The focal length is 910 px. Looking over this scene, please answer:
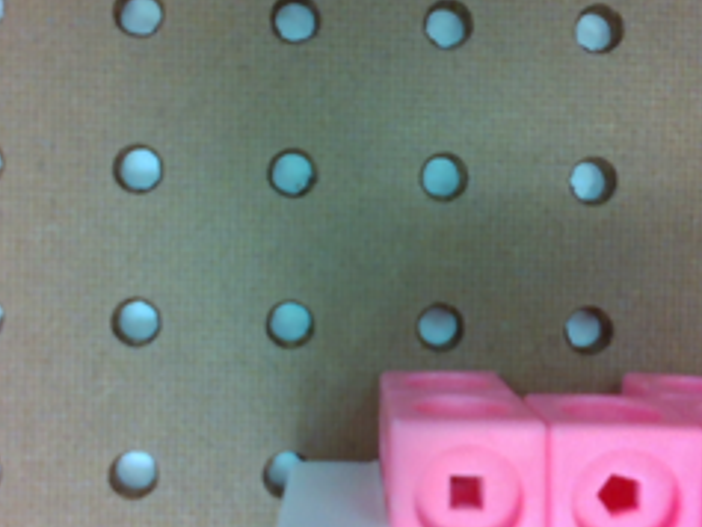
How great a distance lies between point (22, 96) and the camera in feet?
0.489

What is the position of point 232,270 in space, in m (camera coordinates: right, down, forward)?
(-0.020, 0.001, 0.152)

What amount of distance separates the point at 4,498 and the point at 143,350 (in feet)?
0.108

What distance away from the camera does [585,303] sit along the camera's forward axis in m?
0.155

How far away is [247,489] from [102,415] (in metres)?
0.027

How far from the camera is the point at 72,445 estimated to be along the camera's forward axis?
0.152 meters

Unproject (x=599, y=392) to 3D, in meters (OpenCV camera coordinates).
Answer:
(0.043, 0.022, 0.156)

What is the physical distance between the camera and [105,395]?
0.497ft

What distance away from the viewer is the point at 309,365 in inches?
6.03

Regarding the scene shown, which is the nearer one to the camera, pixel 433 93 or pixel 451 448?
pixel 451 448

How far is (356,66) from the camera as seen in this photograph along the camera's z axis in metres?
0.151

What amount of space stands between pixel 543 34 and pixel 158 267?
75 mm

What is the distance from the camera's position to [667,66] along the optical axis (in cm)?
15.4

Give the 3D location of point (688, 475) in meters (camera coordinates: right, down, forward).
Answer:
(0.042, 0.027, 0.114)

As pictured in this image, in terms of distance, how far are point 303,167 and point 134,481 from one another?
59mm

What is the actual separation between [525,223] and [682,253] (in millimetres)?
28

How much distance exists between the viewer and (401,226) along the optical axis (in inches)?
6.02

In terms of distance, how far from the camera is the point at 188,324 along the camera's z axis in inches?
5.98

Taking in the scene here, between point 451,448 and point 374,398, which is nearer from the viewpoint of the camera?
point 451,448

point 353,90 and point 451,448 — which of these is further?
point 353,90

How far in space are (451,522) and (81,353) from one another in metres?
0.070
